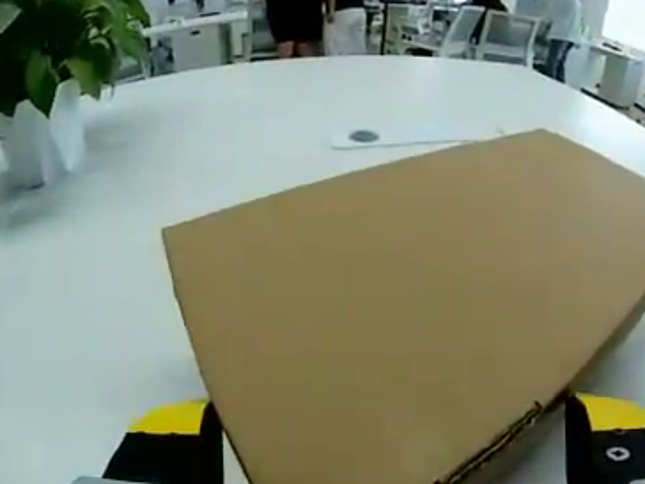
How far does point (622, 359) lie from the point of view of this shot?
Roughly 18.7 cm.
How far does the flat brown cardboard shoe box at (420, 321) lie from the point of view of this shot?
Roughly 11.8 cm.
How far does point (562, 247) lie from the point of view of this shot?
Roughly 14.1 cm.
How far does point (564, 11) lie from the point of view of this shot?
Roughly 245.4 cm.
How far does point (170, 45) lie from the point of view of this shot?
Roughly 251.9 cm.
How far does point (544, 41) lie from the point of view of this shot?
Roughly 276.0 cm.
